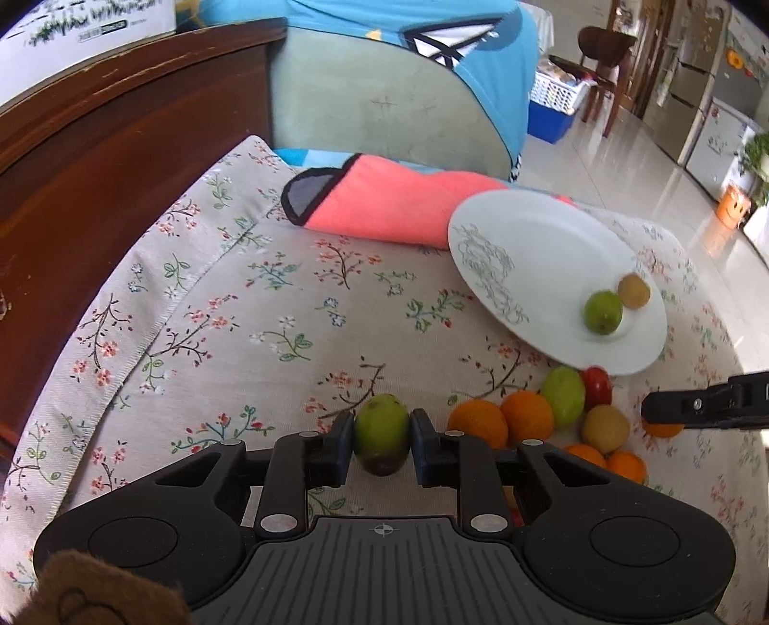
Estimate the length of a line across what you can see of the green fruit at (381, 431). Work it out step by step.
Actual size ~ 3.2 cm
Opposite edges: (381, 394), (381, 476)
Size in the image = 476 - 394 = 82 px
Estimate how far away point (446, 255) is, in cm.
27.5
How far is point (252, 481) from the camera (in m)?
0.092
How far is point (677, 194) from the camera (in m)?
1.462
